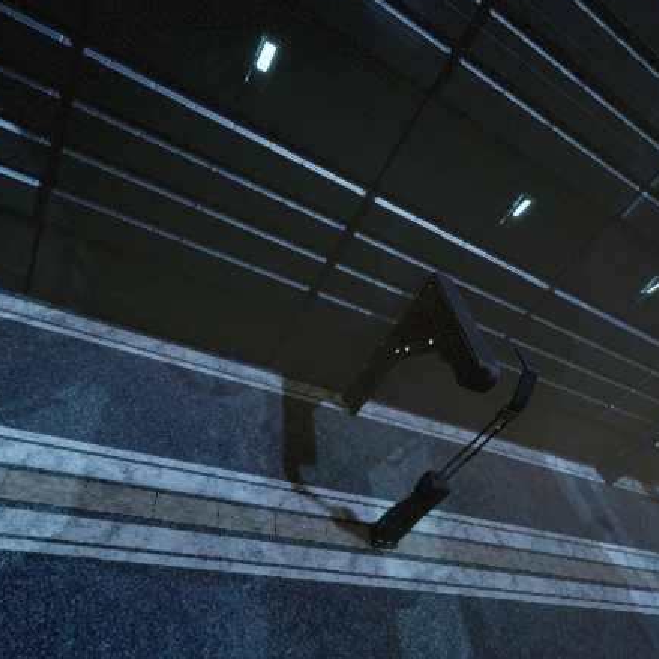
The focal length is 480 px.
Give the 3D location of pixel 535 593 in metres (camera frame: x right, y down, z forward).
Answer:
(5.56, 7.10, 12.42)

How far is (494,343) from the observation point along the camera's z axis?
14.0 meters

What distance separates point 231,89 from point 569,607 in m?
15.2

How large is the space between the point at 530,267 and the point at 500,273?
38.1 inches

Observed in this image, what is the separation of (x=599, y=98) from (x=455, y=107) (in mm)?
3162

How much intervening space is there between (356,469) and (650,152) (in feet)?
34.5

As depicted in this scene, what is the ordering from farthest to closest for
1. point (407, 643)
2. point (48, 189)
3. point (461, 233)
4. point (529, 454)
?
point (529, 454) → point (461, 233) → point (48, 189) → point (407, 643)

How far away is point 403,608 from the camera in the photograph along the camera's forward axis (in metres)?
10.3

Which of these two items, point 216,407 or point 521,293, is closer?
point 216,407

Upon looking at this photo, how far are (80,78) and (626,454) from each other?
20849mm

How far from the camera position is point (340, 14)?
8584 mm

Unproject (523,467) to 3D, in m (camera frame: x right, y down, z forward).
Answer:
(6.97, 4.95, 16.63)

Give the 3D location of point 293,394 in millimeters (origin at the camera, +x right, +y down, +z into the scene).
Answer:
(-968, 1852, 13763)

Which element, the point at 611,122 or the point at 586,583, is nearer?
the point at 611,122

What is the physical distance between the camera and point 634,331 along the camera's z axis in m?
14.3

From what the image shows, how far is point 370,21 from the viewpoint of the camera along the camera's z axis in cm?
868

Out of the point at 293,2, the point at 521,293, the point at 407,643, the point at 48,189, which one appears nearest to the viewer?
the point at 293,2

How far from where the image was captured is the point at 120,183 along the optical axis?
10.2 meters

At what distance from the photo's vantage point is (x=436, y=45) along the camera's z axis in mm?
8993

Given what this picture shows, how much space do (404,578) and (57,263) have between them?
10.7m

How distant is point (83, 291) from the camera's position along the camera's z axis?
1192 centimetres

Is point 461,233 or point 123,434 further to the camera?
point 461,233

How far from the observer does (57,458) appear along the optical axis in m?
9.34
